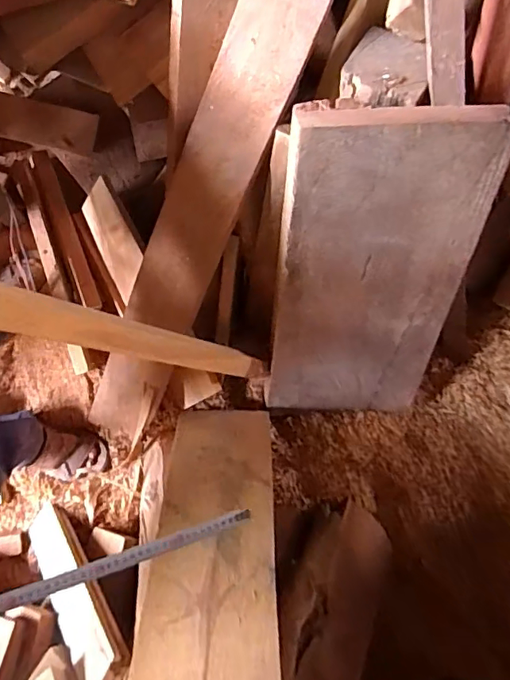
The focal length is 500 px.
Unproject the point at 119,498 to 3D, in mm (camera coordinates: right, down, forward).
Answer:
(-313, 324, 1184)

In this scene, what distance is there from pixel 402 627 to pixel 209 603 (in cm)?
65.3

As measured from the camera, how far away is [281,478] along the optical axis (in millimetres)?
1272

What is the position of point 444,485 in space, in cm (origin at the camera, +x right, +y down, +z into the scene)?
(39.8, 28.6, 129.6)

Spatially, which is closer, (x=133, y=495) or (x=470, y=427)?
(x=133, y=495)

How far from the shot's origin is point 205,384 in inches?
45.92

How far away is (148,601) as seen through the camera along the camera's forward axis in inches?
34.68

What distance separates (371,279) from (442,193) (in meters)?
0.20

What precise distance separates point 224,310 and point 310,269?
342mm

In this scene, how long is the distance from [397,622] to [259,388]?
59.2cm

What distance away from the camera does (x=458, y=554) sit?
1.39 meters

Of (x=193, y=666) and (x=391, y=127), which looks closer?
(x=391, y=127)

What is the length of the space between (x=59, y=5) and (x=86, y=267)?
0.65 meters

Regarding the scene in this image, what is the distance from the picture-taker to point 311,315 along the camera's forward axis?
1.00 meters

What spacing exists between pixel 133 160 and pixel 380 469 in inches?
36.47

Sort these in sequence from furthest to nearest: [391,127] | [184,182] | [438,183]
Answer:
1. [184,182]
2. [438,183]
3. [391,127]

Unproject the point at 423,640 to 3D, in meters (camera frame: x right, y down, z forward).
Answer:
(0.338, 0.605, 1.337)

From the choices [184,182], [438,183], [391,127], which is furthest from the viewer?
[184,182]

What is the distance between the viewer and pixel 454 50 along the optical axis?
2.253ft

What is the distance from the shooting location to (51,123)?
3.502 feet

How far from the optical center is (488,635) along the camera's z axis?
4.271 feet

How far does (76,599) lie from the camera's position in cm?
105.5
